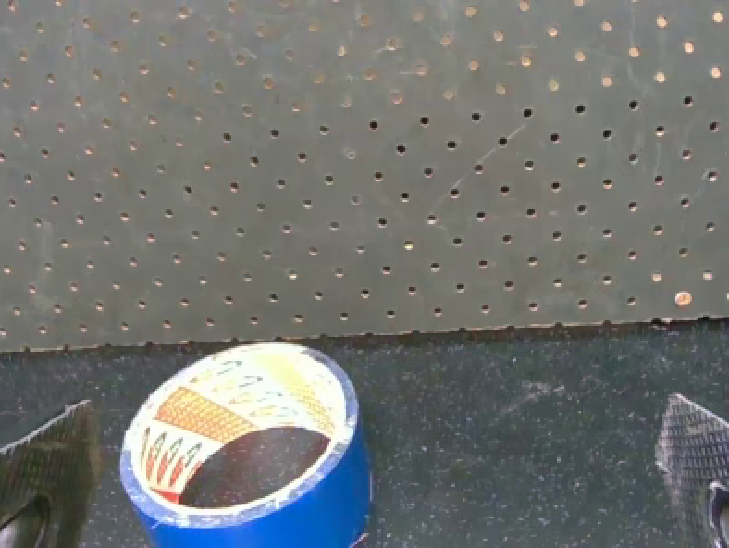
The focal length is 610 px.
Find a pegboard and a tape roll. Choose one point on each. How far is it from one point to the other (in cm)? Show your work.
Pegboard: pixel (561, 102), depth ≈ 29.8 cm
Tape roll: pixel (245, 471), depth ≈ 27.3 cm
Gap across the image ≈ 22.8 cm
Depth gap = 29.8 - 27.3 = 2.5 cm
Distance = √(gap across the image² + depth gap²) = √(22.8² + 2.5²) = 22.9 cm
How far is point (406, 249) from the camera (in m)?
0.324
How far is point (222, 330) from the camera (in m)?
0.347
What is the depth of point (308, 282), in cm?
33.4
